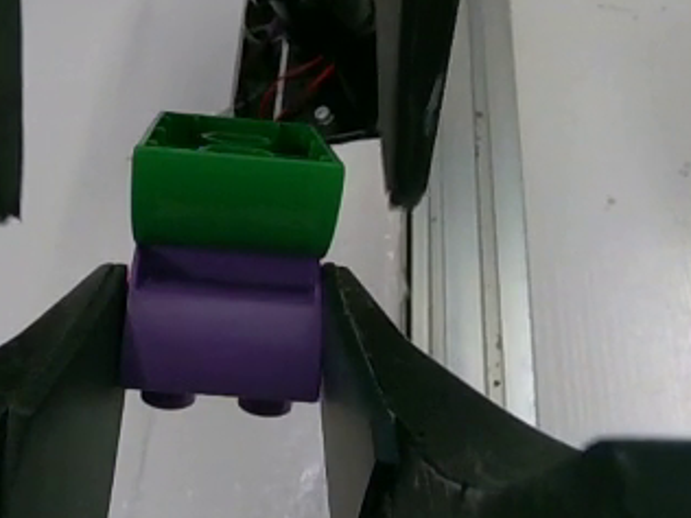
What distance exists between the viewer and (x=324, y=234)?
0.445 feet

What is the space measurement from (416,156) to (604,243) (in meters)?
0.330

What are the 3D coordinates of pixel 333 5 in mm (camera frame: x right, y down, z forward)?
(-8, -163, 542)

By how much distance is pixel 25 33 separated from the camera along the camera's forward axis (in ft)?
2.453

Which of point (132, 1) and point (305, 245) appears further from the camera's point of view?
point (132, 1)

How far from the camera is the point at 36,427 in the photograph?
0.083 metres

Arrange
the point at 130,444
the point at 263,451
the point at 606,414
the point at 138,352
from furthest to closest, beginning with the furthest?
1. the point at 130,444
2. the point at 263,451
3. the point at 606,414
4. the point at 138,352

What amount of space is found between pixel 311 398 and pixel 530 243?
1.158ft

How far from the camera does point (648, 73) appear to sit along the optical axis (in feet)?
1.649

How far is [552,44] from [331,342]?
461 mm

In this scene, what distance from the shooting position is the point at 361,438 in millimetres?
87

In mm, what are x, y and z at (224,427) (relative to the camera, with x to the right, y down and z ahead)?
(-67, 92, 478)

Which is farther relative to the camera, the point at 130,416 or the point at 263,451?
the point at 130,416

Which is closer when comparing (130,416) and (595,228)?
(595,228)

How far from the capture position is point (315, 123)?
0.556 metres

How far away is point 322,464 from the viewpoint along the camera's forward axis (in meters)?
0.447

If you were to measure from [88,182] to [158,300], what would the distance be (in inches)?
20.24

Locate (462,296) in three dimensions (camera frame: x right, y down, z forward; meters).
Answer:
(0.062, 0.019, 0.477)

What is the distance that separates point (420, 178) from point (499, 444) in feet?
0.279

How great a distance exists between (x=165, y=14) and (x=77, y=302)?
24.31 inches

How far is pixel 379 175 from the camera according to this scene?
52.3cm

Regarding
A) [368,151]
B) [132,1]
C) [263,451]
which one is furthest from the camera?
[132,1]

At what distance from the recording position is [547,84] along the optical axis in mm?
524
